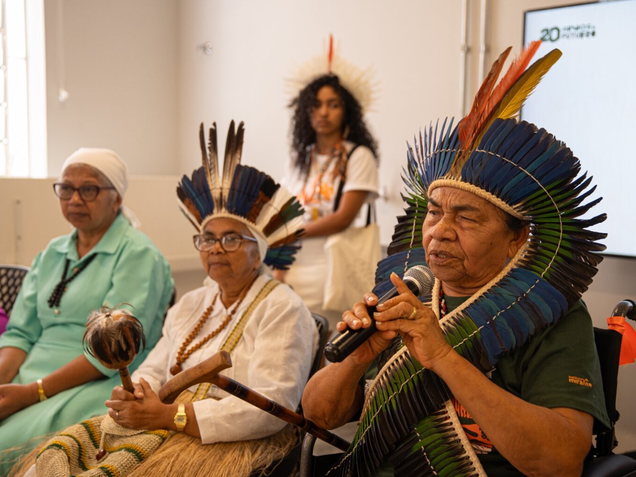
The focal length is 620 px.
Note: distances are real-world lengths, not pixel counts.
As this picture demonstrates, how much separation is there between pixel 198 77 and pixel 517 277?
15.2 ft

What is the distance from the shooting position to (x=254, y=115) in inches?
203

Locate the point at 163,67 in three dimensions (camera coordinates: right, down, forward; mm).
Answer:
(-1404, -1555, 5623)

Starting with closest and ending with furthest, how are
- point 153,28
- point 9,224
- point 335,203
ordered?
point 335,203 → point 9,224 → point 153,28

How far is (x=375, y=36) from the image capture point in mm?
4224

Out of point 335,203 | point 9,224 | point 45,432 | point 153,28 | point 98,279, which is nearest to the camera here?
point 45,432

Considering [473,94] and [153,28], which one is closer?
[473,94]

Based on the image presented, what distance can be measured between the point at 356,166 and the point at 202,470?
2.01 m

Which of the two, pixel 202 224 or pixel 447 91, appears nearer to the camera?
pixel 202 224

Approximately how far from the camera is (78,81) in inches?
194

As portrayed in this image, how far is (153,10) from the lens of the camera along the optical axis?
5.46 metres

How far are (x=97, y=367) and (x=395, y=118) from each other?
2548mm

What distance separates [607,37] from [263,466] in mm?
2517

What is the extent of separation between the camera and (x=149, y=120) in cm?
555

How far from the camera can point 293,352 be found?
2.03 metres

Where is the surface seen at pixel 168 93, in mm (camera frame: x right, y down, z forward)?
(-1380, -1344, 5701)

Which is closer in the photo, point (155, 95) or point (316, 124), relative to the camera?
point (316, 124)

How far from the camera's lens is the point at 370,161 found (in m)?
3.42

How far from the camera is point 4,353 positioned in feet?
8.53

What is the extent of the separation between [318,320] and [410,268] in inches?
29.6

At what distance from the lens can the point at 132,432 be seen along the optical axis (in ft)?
6.27

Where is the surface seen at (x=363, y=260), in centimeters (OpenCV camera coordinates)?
(26, 12, 350)

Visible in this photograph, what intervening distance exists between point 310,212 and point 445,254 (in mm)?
1975
